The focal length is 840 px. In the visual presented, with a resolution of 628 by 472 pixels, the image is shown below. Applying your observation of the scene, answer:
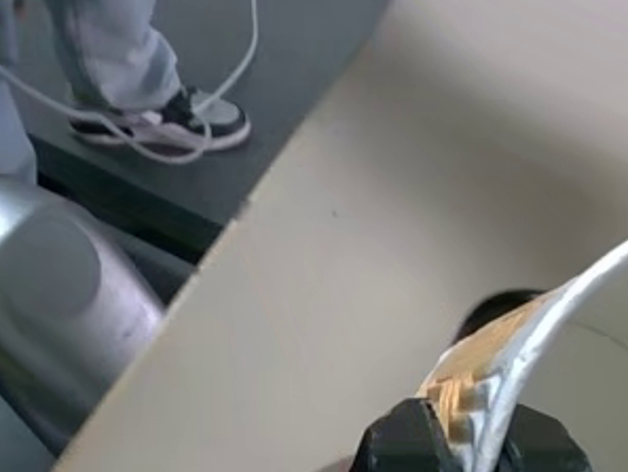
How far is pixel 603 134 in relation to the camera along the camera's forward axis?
1.205 feet

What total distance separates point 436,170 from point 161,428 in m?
0.15

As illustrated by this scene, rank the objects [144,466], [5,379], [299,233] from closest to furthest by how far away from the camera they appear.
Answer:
[144,466], [299,233], [5,379]

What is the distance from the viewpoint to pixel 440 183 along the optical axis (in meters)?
0.34

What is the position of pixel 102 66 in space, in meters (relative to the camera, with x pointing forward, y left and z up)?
(1.113, 0.268, 0.213)

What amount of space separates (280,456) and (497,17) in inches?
9.45

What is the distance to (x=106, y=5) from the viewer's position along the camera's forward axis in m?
1.03

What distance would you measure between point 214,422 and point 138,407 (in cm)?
2.6

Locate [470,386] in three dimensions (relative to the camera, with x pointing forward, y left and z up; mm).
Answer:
(79, -15, -15)

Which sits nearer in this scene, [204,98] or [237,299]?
[237,299]

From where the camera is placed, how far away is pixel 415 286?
0.32 metres

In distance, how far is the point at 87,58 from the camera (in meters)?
1.09

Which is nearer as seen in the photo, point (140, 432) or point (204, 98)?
point (140, 432)

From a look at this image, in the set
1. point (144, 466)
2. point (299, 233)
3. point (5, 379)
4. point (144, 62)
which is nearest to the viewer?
point (144, 466)

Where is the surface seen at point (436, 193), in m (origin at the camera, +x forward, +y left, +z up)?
(0.342, -0.050, 0.017)

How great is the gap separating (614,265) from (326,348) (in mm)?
225

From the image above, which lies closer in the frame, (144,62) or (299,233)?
(299,233)

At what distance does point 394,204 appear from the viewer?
0.34 m

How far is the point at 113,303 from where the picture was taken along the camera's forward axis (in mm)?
452

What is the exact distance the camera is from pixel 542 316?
0.08m

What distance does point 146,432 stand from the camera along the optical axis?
0.28 metres

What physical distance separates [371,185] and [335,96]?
4.9 cm

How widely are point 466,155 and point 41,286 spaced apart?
0.22 meters
